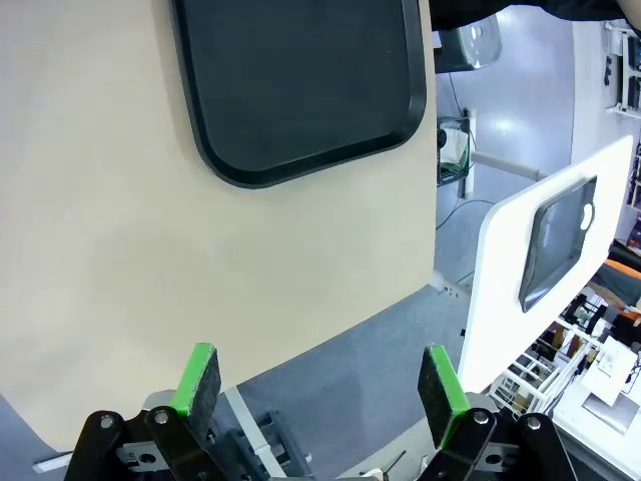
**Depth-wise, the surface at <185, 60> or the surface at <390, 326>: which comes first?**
Looking at the surface at <185, 60> and the surface at <390, 326>, what sits nearer the lens is the surface at <185, 60>.

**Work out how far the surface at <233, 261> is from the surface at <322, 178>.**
The surface at <233, 261> and the surface at <322, 178> sit about 12.4 centimetres from each other.

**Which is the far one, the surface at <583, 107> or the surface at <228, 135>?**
Comparing how far the surface at <583, 107> and the surface at <228, 135> are from the camera, the farther is the surface at <583, 107>.

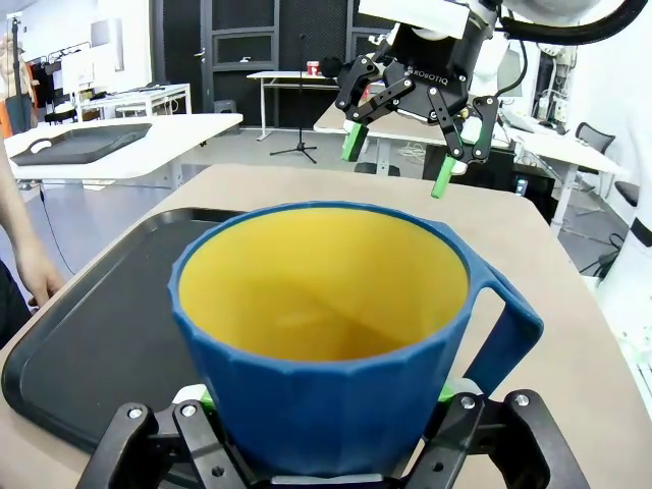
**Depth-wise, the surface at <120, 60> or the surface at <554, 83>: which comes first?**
Looking at the surface at <120, 60> and the surface at <554, 83>, what sits nearer the lens is the surface at <554, 83>.

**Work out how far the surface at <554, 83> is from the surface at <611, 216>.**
The surface at <554, 83> and the surface at <611, 216> sit about 176.8 centimetres from each other.

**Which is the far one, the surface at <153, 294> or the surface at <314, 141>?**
Comparing how far the surface at <153, 294> and the surface at <314, 141> are from the camera, the farther is the surface at <314, 141>.

